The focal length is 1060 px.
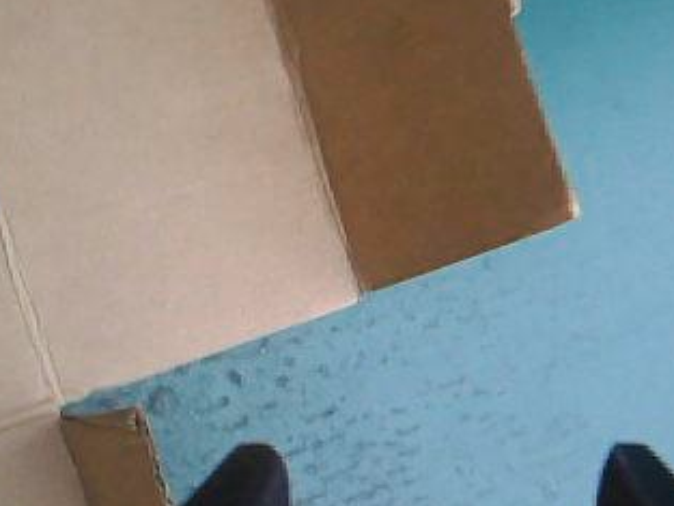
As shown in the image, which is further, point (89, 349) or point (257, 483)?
point (89, 349)

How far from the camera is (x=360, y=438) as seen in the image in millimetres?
362

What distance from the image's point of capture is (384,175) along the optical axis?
352 millimetres

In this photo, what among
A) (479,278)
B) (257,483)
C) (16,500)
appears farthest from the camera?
(479,278)

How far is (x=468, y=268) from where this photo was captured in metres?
0.382

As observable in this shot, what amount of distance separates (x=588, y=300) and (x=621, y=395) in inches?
1.48

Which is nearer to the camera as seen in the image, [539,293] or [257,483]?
[257,483]

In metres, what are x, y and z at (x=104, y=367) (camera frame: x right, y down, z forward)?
(-0.073, 0.036, 0.343)

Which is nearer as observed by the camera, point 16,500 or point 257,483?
point 257,483

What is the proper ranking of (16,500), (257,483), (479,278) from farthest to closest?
(479,278) → (16,500) → (257,483)

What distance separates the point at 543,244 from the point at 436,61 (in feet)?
0.328

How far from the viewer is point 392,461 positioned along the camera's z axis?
36.4 centimetres

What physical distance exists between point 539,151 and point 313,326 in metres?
0.104

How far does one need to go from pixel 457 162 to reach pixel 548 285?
3.40 inches

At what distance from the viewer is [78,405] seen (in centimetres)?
33.9

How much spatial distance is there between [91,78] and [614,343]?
210mm

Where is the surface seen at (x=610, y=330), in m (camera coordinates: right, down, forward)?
(0.103, 0.029, 0.396)

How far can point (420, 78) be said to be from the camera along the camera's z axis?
33.1 cm

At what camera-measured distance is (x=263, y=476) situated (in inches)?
4.29

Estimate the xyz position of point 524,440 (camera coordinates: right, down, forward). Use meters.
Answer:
(0.067, 0.067, 0.379)

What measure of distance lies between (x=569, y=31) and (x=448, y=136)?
113 millimetres

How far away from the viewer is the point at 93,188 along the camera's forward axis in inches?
13.76

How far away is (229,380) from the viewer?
0.351 meters
